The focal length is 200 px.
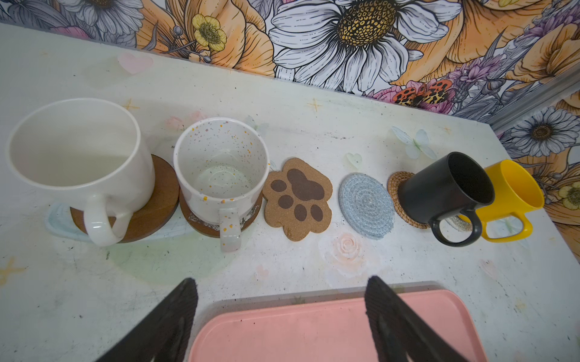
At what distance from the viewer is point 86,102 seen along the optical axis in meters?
0.175

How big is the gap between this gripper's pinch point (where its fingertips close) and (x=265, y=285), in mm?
178

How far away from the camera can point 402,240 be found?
339 mm

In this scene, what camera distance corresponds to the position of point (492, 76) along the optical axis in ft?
1.641

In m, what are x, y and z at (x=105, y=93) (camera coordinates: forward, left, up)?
(0.309, 0.268, 0.114)

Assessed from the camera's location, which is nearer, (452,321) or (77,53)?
(452,321)

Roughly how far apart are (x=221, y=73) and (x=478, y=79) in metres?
0.621

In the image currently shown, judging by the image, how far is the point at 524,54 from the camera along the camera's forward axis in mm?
455

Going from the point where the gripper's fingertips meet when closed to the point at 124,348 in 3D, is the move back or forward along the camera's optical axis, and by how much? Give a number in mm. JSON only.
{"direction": "back", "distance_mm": 35}

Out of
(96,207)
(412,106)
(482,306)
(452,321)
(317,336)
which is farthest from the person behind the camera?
(412,106)

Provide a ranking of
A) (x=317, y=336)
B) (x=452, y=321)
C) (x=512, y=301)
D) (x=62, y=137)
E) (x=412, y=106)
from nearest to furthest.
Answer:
(x=62, y=137)
(x=317, y=336)
(x=452, y=321)
(x=512, y=301)
(x=412, y=106)

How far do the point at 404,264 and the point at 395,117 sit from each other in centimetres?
32.2

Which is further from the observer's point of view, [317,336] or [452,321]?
[452,321]

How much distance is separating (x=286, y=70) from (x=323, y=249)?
14.00 inches

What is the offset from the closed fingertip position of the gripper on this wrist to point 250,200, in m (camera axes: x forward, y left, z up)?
(0.107, 0.031, 0.027)

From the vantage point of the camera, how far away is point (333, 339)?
245mm

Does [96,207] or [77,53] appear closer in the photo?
[96,207]

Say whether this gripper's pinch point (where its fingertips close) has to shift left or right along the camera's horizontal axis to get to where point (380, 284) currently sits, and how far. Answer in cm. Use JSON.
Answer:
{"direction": "right", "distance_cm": 4.1}

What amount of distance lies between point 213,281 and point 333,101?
15.55 inches

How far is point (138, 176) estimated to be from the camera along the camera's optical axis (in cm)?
18.2

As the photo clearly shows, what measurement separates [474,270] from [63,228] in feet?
1.960

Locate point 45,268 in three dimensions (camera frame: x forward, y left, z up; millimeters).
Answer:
(205, 239, -89)

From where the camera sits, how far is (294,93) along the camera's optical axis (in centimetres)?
42.8

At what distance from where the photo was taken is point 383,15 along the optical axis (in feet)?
1.212

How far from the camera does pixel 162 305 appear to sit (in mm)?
75

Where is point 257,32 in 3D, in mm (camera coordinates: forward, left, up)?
(381, 47, 248)

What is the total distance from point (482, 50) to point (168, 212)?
0.670m
